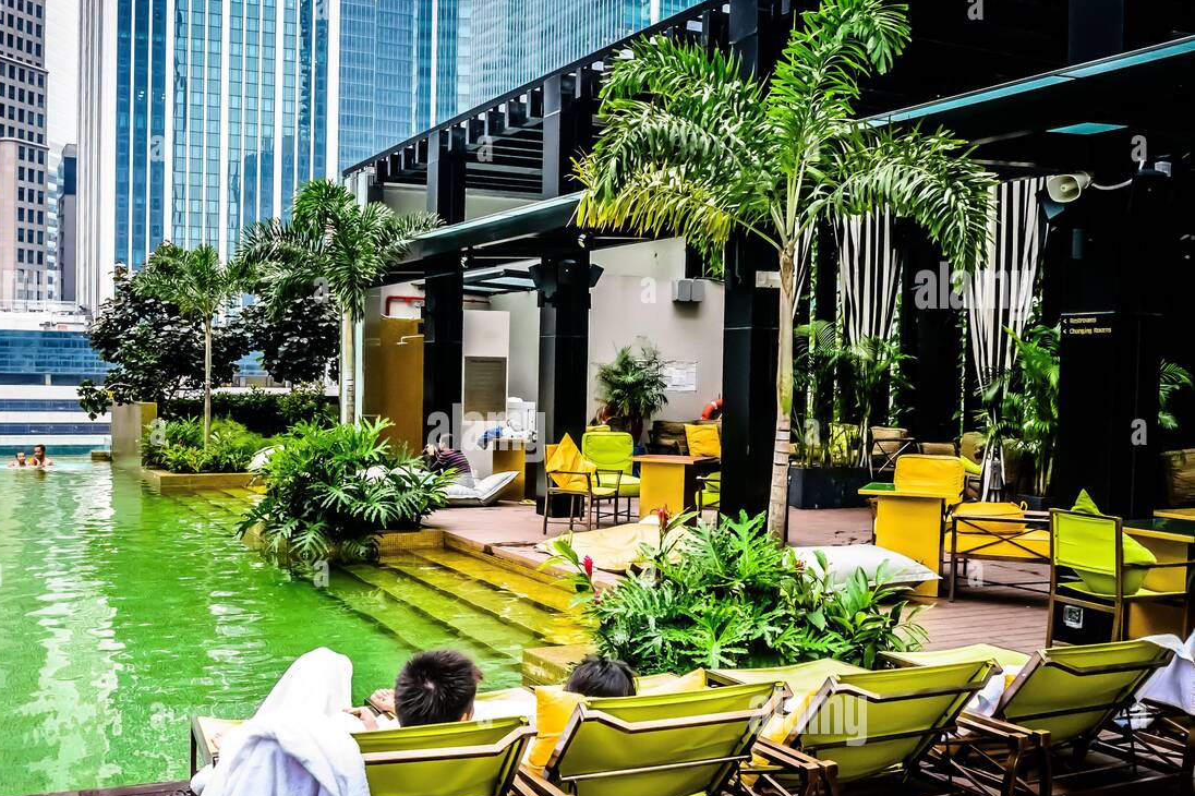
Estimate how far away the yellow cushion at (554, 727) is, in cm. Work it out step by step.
Endpoints: (570, 692), (527, 764)
True size ≈ 25.6 cm
Size in pixels = sqrt((570 - 527)^2 + (764 - 692)^2) = 84 px
Focal length ≈ 1140 px
Distance from the camera = focal length * true size / size in pixels = 1140 * 25.6 / 84 = 347.4 cm
